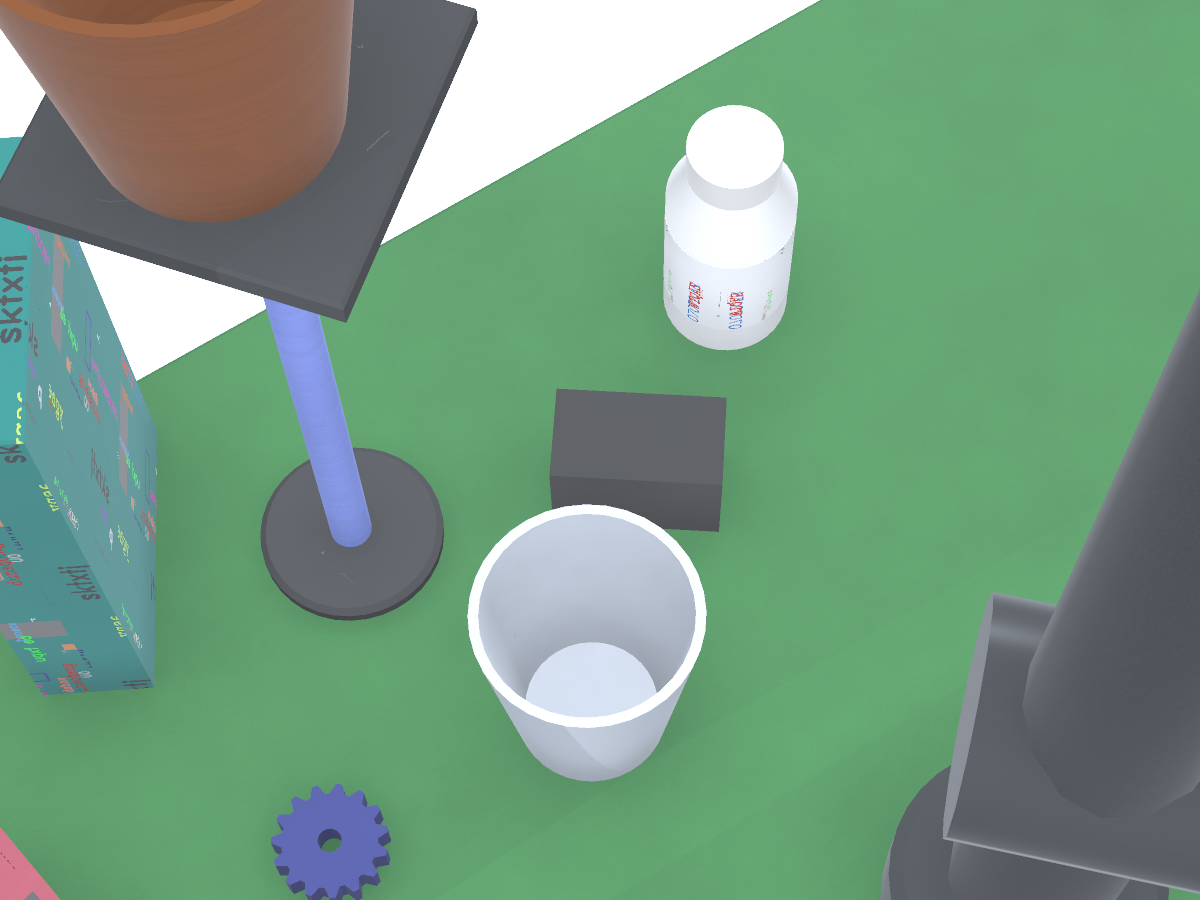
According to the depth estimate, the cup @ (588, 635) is 31 inches from the camera.
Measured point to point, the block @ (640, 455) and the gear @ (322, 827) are 6 inches apart.
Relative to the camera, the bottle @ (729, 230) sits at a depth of 30 inches.
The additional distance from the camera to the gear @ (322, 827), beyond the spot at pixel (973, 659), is 5 inches.
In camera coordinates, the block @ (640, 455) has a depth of 30 inches.
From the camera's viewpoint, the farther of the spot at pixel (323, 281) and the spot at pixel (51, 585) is the spot at pixel (51, 585).
